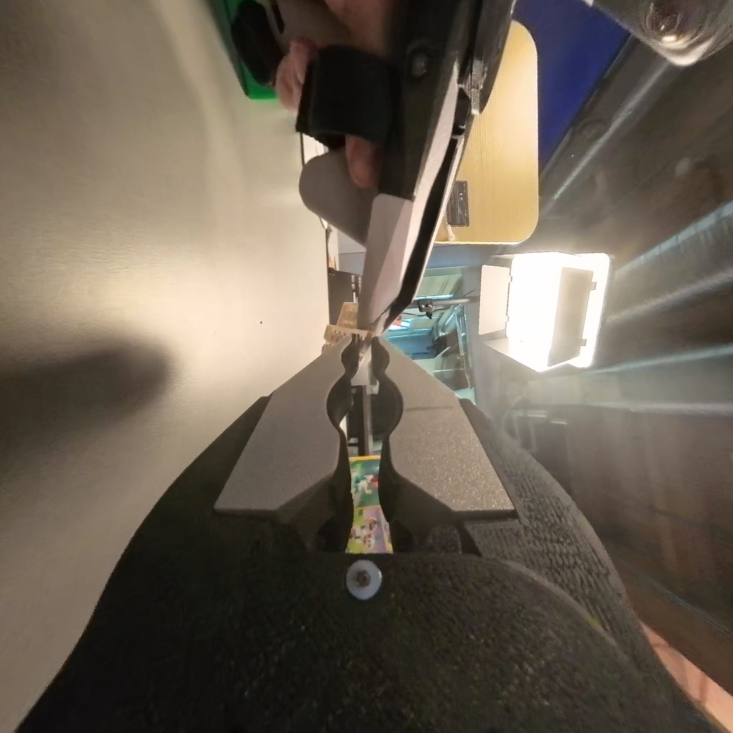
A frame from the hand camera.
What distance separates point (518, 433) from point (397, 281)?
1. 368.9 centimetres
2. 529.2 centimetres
2
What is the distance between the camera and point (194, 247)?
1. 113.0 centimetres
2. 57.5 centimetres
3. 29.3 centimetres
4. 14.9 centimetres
4
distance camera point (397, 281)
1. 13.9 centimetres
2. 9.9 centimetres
1
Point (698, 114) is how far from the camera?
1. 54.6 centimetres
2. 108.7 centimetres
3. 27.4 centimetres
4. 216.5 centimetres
4
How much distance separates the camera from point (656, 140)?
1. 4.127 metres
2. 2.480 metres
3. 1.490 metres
2
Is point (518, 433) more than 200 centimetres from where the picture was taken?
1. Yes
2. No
1
